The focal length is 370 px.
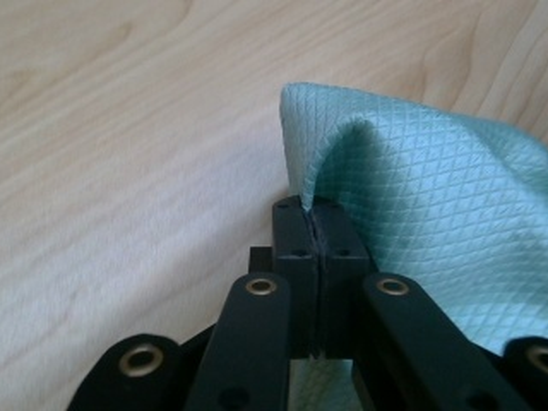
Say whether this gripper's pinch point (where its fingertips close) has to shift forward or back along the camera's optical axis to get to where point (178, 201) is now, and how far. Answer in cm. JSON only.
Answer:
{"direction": "forward", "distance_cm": 2.1}

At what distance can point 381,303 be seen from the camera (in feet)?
0.214

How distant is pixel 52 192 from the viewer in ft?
0.421

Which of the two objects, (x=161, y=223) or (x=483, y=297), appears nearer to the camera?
(x=483, y=297)

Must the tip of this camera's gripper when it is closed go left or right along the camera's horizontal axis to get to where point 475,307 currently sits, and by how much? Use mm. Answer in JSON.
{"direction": "right", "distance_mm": 40}

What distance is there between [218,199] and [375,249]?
0.211 ft

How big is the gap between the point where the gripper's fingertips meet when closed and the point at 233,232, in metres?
0.030

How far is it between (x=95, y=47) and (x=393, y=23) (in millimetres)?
145

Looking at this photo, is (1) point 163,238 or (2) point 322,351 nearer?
(2) point 322,351

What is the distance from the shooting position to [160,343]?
2.38 inches

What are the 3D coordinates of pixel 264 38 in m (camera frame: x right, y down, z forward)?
(-0.005, -0.078, 0.173)

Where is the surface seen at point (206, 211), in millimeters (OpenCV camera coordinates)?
(-25, 2, 134)

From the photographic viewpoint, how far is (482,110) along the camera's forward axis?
17.4 cm

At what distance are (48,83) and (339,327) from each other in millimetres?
146

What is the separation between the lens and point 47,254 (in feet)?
0.392

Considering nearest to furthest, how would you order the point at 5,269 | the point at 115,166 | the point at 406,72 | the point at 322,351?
the point at 322,351, the point at 5,269, the point at 115,166, the point at 406,72

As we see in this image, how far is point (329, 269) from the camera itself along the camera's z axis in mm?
77

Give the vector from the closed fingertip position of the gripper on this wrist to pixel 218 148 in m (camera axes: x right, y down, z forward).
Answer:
(-0.030, -0.029, 0.033)

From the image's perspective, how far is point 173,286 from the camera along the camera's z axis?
121mm

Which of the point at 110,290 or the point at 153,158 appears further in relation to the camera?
the point at 153,158

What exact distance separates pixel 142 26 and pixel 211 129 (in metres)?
0.064

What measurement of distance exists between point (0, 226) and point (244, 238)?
8.2cm

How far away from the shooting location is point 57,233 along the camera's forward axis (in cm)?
12.3

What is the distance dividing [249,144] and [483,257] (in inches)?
3.62

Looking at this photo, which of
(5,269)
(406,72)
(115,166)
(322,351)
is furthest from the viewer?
(406,72)

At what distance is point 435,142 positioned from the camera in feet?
0.274

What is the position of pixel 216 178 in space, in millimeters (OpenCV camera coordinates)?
(-22, -10, 140)
